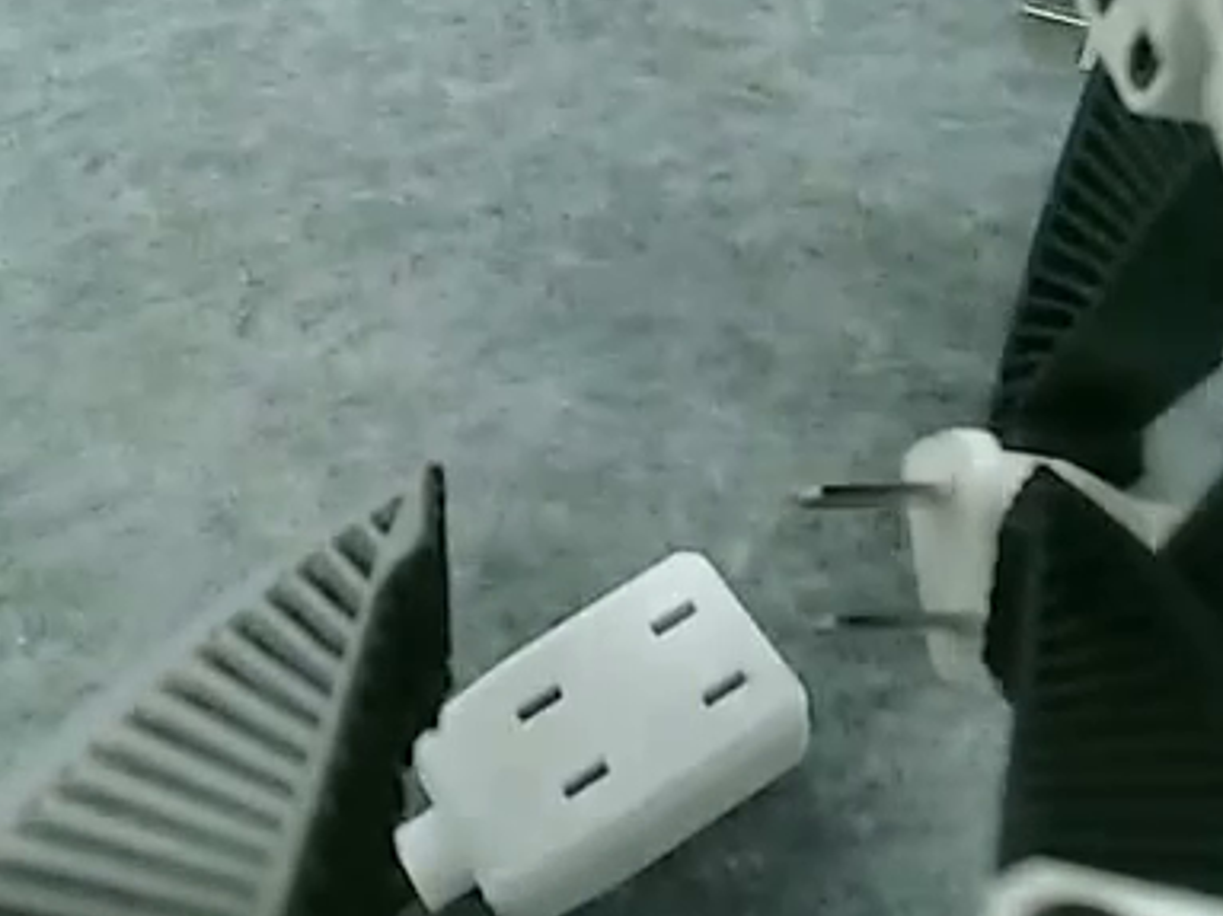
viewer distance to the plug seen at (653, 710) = 6.7 in
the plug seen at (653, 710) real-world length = 1.9 in
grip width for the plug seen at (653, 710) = 1.1 in
